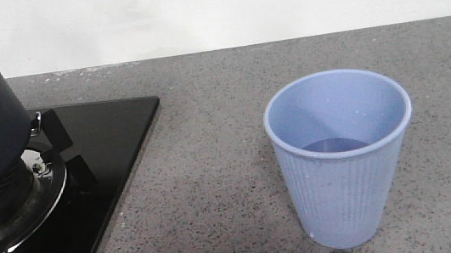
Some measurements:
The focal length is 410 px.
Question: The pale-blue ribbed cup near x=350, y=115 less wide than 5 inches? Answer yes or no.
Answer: yes

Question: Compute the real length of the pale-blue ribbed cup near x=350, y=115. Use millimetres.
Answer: 115

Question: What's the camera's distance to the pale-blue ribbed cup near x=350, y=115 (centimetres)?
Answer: 28.3

